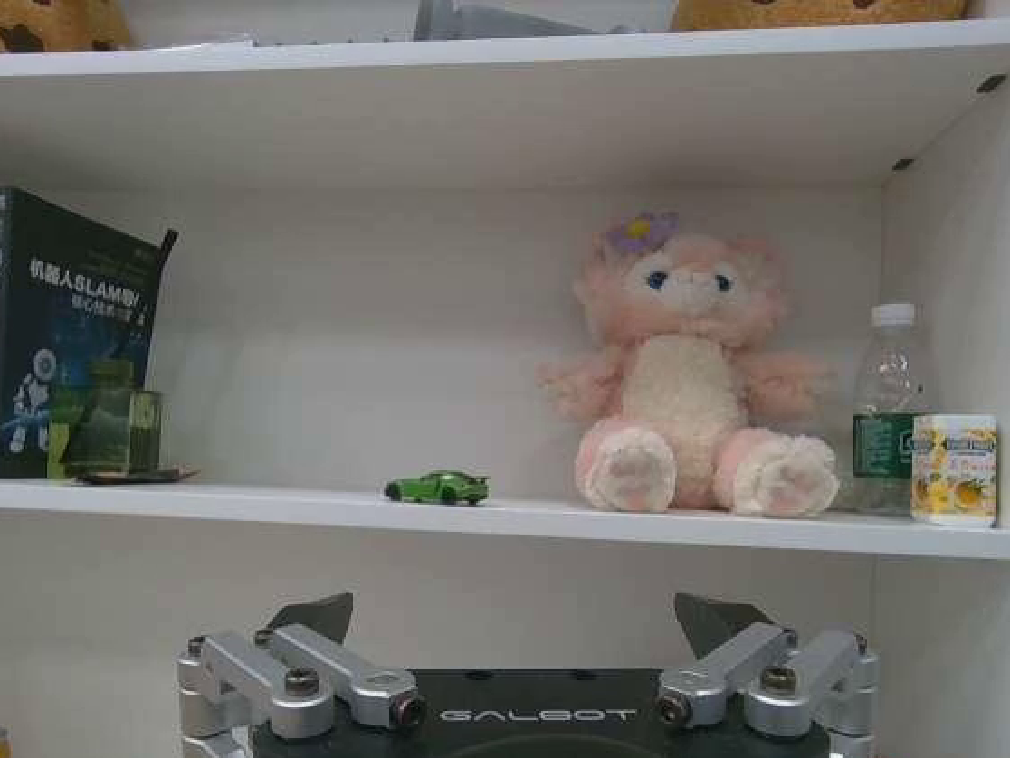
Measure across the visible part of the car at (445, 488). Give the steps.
True size: about 8.0 cm
Opposite edges: (384, 488), (487, 488)
Size in pixels = 487 - 384 = 103 px
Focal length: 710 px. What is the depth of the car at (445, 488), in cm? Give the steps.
Distance from the camera = focal length * true size / size in pixels = 710 * 8.0 / 103 = 55.1 cm
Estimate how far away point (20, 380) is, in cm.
63.7
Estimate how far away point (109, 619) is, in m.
0.794
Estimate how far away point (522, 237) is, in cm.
74.2
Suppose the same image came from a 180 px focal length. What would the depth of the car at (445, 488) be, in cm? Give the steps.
Distance from the camera = focal length * true size / size in pixels = 180 * 8.0 / 103 = 14.0 cm
